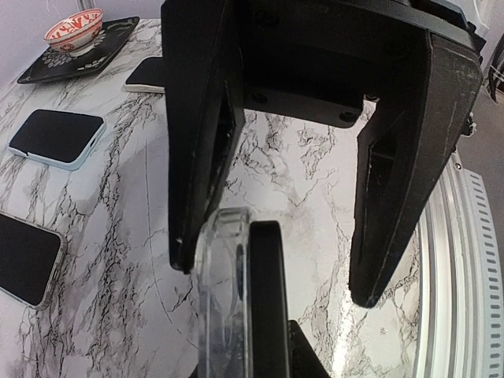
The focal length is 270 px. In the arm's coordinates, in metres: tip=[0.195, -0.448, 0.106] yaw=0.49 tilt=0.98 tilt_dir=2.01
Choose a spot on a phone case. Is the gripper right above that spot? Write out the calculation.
Phone case: pixel (64, 246)
Going straight down, the gripper lands at: (251, 337)
Offset right in the image ≈ -0.168 m
Offset up in the image ≈ 0.058 m
Image right, in the arm's axes = (cos(yaw), sin(yaw)) = (cos(0.49), sin(0.49)) = (0.882, 0.471)
Image up, in the arm's axes = (-sin(yaw), cos(yaw)) = (-0.471, 0.882)
Move = offset right × image right + offset up × image up = -0.168 × (0.882, 0.471) + 0.058 × (-0.471, 0.882) = (-0.175, -0.028) m
Target = tip + move = (0.195, -0.448) + (-0.175, -0.028) = (0.020, -0.476) m
Length of the move = √((-0.175)² + (-0.028)²) = 0.177 m
Lined up (within 0.02 m)? 0.177 ≥ 0.02, so no
